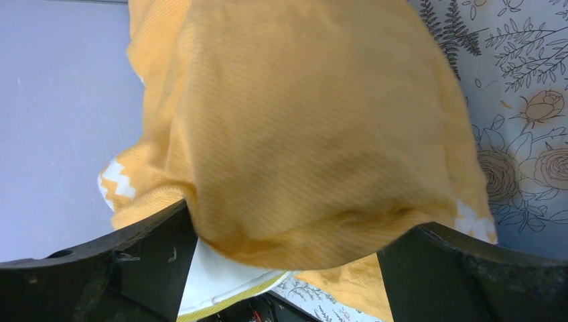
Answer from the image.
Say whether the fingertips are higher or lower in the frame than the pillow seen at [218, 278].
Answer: higher
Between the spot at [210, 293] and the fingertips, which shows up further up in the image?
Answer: the fingertips
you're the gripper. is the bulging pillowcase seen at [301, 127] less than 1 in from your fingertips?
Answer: no
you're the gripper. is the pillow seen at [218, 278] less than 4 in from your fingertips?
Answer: yes
